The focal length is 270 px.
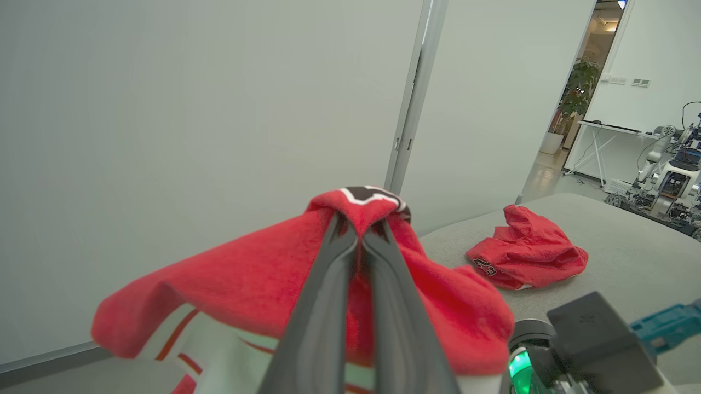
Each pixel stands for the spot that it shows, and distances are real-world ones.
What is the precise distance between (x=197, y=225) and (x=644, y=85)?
416.6 cm

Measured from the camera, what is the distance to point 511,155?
1.211m

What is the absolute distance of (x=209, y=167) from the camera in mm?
498

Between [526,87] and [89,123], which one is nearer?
[89,123]

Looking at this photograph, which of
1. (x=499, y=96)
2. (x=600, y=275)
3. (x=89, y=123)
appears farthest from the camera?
(x=499, y=96)

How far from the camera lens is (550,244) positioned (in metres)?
0.430

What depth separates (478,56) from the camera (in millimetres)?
820

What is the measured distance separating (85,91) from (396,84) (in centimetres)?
60.4

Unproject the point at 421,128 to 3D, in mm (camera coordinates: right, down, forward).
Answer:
(208, -176, 800)

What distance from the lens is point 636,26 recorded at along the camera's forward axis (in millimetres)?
2660

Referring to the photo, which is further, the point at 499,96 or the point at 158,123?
the point at 499,96

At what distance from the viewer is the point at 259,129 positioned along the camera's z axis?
1.725 ft

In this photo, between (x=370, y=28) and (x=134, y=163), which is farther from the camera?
(x=370, y=28)

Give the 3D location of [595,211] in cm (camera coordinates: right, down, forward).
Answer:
(82.0, 8.2, 87.5)

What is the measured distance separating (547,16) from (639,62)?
2979 mm

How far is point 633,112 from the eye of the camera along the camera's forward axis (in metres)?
2.748

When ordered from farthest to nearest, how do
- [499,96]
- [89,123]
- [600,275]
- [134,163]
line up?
[499,96] → [600,275] → [134,163] → [89,123]

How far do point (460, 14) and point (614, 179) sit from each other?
10.820ft

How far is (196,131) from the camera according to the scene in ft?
1.519

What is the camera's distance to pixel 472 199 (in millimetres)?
1154

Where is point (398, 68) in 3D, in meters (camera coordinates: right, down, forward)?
(0.117, -0.299, 0.668)

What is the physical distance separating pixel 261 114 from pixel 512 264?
51.3 centimetres

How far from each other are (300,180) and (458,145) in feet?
1.981
